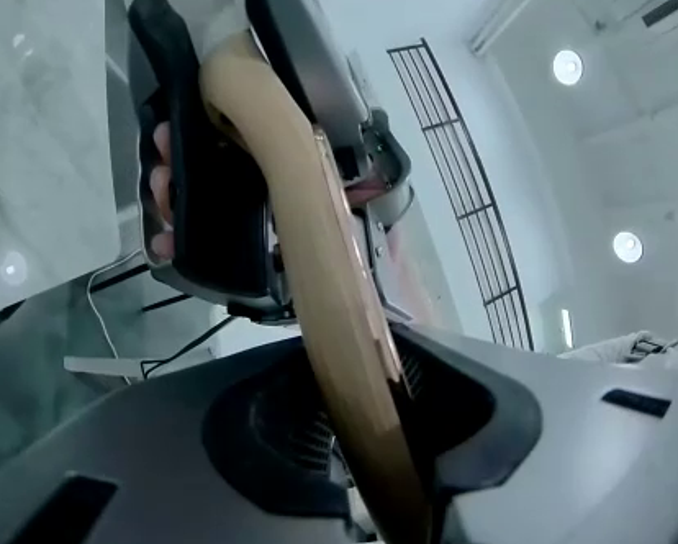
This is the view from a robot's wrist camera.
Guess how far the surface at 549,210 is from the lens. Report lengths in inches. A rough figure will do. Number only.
135
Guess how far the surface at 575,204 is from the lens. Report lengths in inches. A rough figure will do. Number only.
117
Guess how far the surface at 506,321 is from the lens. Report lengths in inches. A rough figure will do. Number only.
146
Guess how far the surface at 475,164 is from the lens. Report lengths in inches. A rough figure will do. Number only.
127
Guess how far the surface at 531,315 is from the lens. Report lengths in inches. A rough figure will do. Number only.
151
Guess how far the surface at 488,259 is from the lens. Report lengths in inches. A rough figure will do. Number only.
138
